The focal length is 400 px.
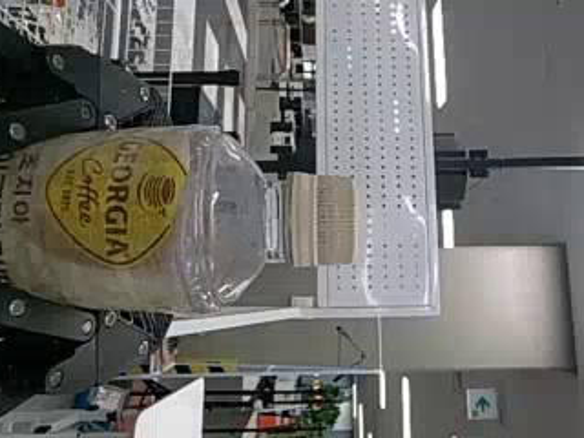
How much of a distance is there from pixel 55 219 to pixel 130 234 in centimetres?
2.2

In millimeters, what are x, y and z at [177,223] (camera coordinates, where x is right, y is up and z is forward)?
(-28, -1, 101)

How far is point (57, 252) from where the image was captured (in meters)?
0.108

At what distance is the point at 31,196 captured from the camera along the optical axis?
0.360 ft

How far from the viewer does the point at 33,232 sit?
0.359 ft

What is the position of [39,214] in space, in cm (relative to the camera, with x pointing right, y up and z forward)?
(-6.6, 0.1, 10.9)

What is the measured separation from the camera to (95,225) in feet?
0.344

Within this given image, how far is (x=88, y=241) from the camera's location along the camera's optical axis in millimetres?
105

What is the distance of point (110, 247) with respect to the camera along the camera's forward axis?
0.343ft

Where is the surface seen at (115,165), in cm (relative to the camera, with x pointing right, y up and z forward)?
(-4.5, 1.4, 10.6)

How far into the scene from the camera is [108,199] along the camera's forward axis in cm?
10.5

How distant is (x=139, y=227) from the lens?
0.102 metres

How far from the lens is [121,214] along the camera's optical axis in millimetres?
104
